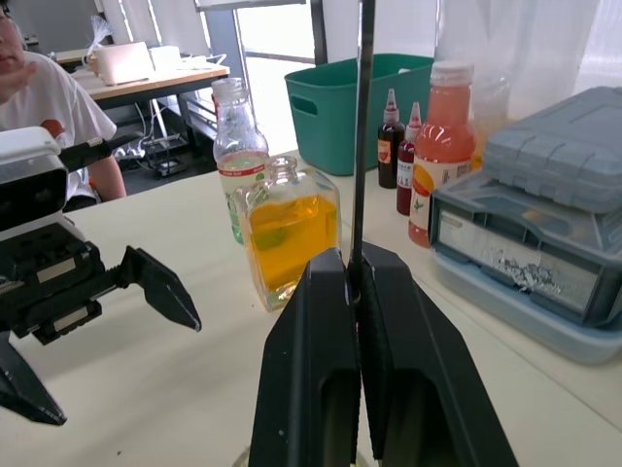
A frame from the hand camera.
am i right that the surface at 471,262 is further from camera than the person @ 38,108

nope

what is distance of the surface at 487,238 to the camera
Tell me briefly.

33.0 cm, roughly.

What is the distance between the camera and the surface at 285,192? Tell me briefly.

33.8 cm or so.

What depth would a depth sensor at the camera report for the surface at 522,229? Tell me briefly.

Around 30.0 cm.

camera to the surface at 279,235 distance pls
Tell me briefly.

Its depth is about 33.9 cm.

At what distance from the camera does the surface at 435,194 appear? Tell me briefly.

About 36.2 cm.

